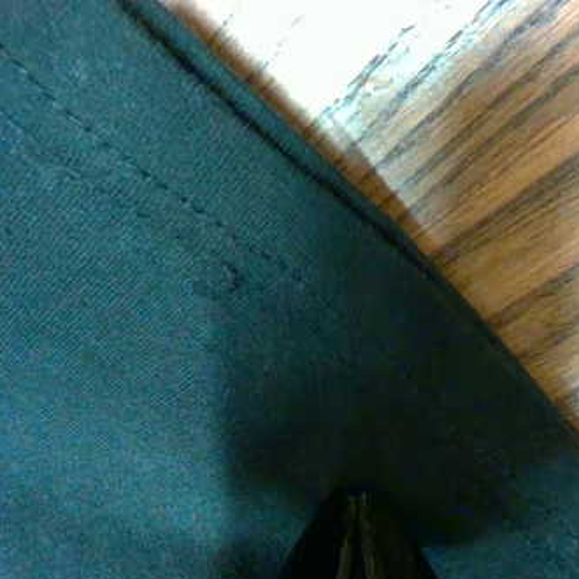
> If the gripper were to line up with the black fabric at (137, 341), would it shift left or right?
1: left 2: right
1
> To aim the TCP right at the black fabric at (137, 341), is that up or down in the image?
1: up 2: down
1
